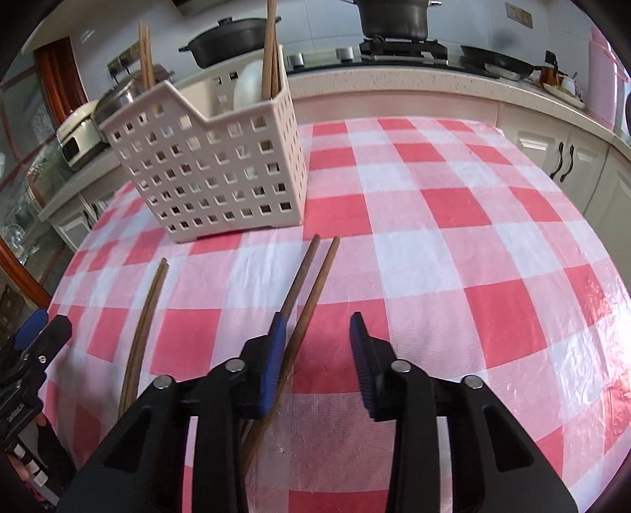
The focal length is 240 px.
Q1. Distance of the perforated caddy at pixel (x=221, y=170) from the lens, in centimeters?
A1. The z-distance from the camera to the perforated caddy at pixel (x=221, y=170) is 16.2 cm.

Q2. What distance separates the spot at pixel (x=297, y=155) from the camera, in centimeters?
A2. From where the picture was taken, the spot at pixel (x=297, y=155) is about 19.9 cm away.

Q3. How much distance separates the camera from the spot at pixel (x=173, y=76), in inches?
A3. Along the camera's viewing axis, the spot at pixel (x=173, y=76) is 26.6 in out.

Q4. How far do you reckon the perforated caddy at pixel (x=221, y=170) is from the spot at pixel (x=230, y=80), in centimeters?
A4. The direct distance between the perforated caddy at pixel (x=221, y=170) and the spot at pixel (x=230, y=80) works out to 9.7 cm.

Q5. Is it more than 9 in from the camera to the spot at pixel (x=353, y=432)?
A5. Nope.

